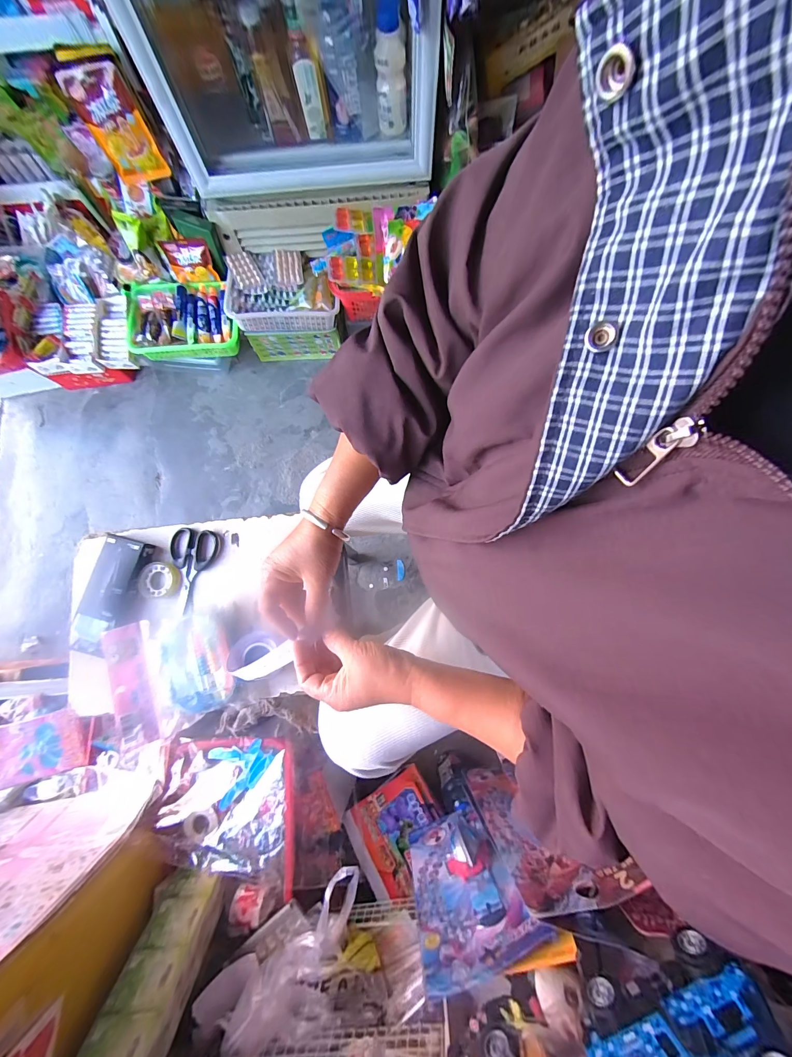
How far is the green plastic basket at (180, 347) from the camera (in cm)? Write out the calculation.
Opposite edges: (127, 328), (239, 328)
True size ≈ 29.4 cm
Size in the image = 239 - 127 = 112 px
Focal length ≈ 360 px
Distance from the camera = focal length · true size / size in the image = 360 · 29.4 / 112 = 94.5 cm
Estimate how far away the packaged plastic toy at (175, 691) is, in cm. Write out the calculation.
Opposite edges: (111, 703), (234, 679)
True size ≈ 15.3 cm
Size in the image = √((234 - 111)² + (703 - 679)²) = 125 px
Distance from the camera = focal length · true size / size in the image = 360 · 15.3 / 125 = 44.1 cm
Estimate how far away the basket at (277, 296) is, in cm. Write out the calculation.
Opposite edges: (224, 302), (339, 303)
True size ≈ 29.5 cm
Size in the image = √((339 - 224)² + (303 - 302)²) = 115 px
Distance from the camera = focal length · true size / size in the image = 360 · 29.5 / 115 = 92.3 cm
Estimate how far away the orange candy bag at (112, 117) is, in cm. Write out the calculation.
Opposite edges: (73, 50), (142, 182)
True size ≈ 31.5 cm
Size in the image = √((142 - 73)² + (182 - 50)²) = 149 px
Distance from the camera = focal length · true size / size in the image = 360 · 31.5 / 149 = 76.1 cm
